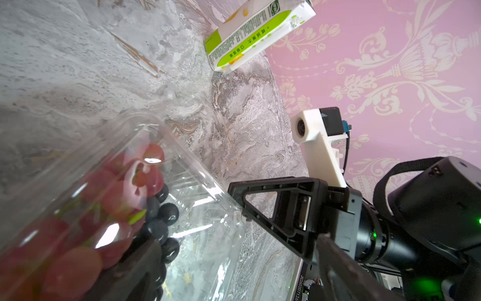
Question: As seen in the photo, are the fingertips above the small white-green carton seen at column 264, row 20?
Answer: no

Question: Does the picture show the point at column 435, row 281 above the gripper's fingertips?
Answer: no

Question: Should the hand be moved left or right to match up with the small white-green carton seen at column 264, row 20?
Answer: right

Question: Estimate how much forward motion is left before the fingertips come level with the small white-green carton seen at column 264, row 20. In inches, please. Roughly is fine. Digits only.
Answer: 7

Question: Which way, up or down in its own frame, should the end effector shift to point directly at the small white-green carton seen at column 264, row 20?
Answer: up

